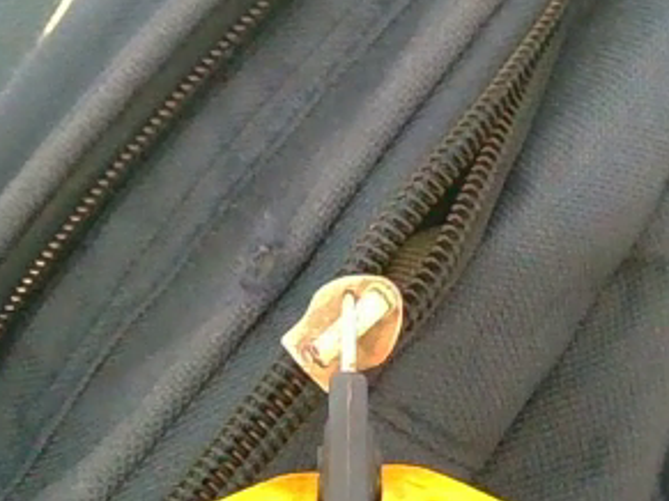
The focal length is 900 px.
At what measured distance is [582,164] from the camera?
5.23 inches

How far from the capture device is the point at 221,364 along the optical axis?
4.79 inches

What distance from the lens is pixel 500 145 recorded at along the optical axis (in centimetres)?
12.9

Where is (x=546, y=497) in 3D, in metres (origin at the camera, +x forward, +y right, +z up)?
(0.134, 0.031, -0.036)

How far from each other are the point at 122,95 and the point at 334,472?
0.233 ft

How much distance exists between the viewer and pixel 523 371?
131 mm

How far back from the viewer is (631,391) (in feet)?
0.46

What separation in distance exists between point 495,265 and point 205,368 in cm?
4.3

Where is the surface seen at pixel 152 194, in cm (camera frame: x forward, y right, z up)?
(13.4, -2.7, 0.9)

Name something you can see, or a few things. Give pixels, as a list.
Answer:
- silver zipper slider [345, 327]

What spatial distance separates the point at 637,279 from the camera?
142mm

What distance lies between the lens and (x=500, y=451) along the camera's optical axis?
136 millimetres

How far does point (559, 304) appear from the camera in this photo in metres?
0.13
